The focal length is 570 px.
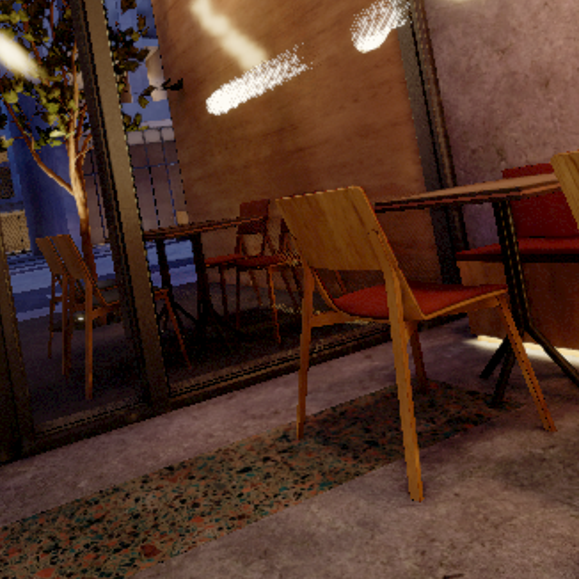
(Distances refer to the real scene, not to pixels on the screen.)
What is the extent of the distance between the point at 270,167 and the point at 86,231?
1867 millimetres

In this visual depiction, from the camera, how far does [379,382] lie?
2652 millimetres

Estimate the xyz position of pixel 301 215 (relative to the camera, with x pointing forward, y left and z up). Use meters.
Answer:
(1.88, -0.03, 0.25)

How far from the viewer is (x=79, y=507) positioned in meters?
1.84

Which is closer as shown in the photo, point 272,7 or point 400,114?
point 400,114

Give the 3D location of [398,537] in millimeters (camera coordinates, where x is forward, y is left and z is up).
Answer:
(1568, -239, -579)

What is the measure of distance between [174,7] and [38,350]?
13.3ft

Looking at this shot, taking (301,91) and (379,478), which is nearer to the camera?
(379,478)

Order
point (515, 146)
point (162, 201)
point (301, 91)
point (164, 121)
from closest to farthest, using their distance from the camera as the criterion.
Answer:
point (515, 146) < point (301, 91) < point (164, 121) < point (162, 201)

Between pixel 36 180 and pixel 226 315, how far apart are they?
31.2m

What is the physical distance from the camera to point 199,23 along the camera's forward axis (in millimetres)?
5501

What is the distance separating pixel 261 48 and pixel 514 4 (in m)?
2.36

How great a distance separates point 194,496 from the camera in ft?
6.05

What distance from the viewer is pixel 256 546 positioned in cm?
157

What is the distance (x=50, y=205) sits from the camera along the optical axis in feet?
93.4

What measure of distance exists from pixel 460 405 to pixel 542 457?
0.44 meters

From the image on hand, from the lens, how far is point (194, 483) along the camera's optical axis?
192 centimetres

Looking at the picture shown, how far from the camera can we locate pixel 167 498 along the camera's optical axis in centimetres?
185

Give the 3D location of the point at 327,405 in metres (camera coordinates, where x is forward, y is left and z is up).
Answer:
(2.46, -0.12, -0.44)

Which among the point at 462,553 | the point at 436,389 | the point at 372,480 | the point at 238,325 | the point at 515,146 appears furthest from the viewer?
the point at 238,325

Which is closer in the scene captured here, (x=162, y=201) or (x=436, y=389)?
(x=436, y=389)

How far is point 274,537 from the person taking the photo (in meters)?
1.61

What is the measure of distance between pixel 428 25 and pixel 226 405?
2445 millimetres
